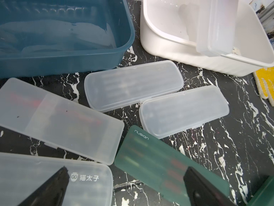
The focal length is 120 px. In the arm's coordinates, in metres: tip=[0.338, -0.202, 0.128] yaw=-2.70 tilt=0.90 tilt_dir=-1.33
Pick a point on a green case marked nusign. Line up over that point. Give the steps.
Green case marked nusign: pixel (155, 158)
Spot straight below the gripper: (110, 166)
Offset right in the image ≈ 0.070 m
Offset up in the image ≈ 0.011 m
Image right, in the arm's axes = (cos(yaw), sin(yaw)) = (cos(-2.70), sin(-2.70)) = (-0.904, -0.427)
Image up, in the arm's axes = (-sin(yaw), cos(yaw)) = (0.427, -0.904)
Move = offset right × image right + offset up × image up = 0.070 × (-0.904, -0.427) + 0.011 × (0.427, -0.904) = (-0.059, -0.040) m
New position = tip + move = (0.338, -0.202) + (-0.059, -0.040) = (0.279, -0.242) m
Distance to move = √((-0.059)² + (-0.040)²) = 0.071 m
Lined up already (within 0.02 m)? 0.071 ≥ 0.02, so no
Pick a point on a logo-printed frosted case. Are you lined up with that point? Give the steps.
Logo-printed frosted case: pixel (15, 177)
Spot straight below the gripper: (110, 166)
Offset right in the image ≈ -0.129 m
Offset up in the image ≈ -0.012 m
Image right, in the arm's axes = (cos(yaw), sin(yaw)) = (cos(-2.70), sin(-2.70)) = (-0.904, -0.427)
Image up, in the arm's axes = (-sin(yaw), cos(yaw)) = (0.427, -0.904)
Move = offset right × image right + offset up × image up = -0.129 × (-0.904, -0.427) + (-0.012) × (0.427, -0.904) = (0.111, 0.066) m
New position = tip + move = (0.338, -0.202) + (0.111, 0.066) = (0.449, -0.136) m
Distance to move = √(0.111² + 0.066²) = 0.129 m
Lined up (within 0.02 m)? 0.129 ≥ 0.02, so no
